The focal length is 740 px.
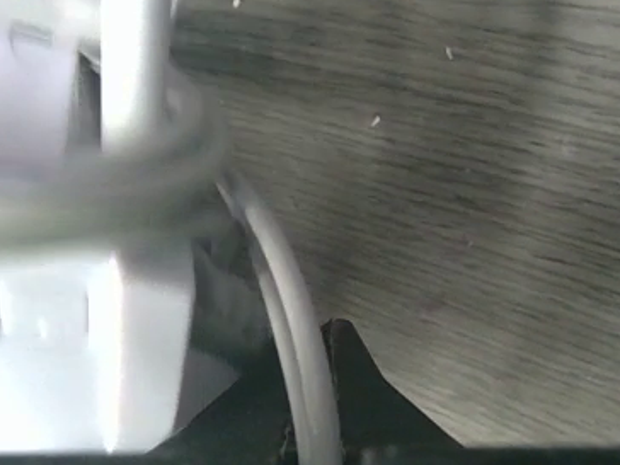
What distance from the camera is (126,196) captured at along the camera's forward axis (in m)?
0.094

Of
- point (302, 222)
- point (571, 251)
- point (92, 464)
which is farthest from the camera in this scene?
point (302, 222)

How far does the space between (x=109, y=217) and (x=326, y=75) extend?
9.0 centimetres

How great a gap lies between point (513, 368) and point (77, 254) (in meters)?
0.100

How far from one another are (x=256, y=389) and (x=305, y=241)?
0.281 feet

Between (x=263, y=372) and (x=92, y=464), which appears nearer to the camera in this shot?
(x=92, y=464)

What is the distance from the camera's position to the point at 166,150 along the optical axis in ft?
0.321

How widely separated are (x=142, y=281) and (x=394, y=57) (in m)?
0.088

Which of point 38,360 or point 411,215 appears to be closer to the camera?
point 38,360

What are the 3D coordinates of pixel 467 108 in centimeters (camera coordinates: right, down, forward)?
(3.2, -2.5, 14.9)

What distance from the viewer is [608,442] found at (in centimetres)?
14.5

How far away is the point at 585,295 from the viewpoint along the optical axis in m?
0.142

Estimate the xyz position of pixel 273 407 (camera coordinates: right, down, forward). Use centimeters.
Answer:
(-0.5, 2.3, 9.5)

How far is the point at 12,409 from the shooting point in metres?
0.099

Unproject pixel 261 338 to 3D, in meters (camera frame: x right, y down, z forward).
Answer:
(-0.007, 0.016, 0.109)

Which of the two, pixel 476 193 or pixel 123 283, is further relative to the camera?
pixel 476 193

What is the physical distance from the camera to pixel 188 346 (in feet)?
0.326

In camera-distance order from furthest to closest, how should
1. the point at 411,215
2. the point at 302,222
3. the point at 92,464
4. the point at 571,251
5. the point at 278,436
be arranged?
the point at 302,222
the point at 411,215
the point at 571,251
the point at 278,436
the point at 92,464

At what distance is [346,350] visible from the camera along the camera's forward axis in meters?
0.122

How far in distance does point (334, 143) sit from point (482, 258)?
0.146 ft

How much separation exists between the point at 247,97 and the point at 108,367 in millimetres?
105

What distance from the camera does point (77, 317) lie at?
0.095m

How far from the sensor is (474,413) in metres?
0.165
